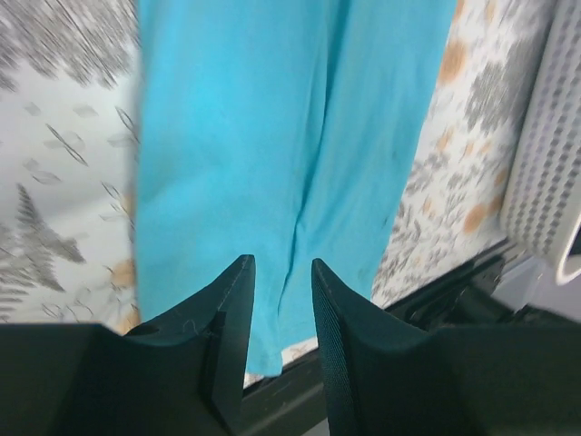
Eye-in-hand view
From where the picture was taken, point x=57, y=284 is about 7.3 in away.
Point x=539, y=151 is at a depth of 14.1 in.
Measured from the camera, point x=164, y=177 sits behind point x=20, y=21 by 2.0 in.
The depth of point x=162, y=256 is 8.0 in.
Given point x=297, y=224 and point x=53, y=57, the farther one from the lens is point x=297, y=224.
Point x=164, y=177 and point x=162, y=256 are 1.9 in apart.
